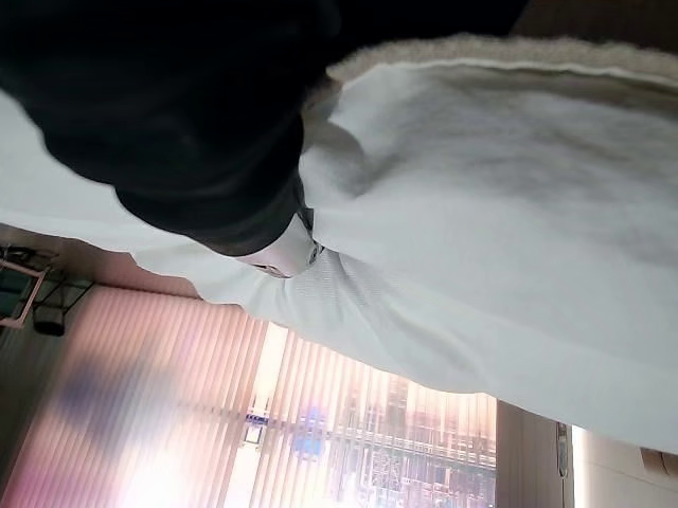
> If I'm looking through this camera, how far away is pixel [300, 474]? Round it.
180cm
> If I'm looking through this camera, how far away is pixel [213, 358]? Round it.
208cm
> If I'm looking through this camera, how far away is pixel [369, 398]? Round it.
189cm
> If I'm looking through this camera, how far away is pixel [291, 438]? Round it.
187cm
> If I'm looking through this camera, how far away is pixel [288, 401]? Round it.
194cm
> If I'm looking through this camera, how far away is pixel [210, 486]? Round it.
184cm
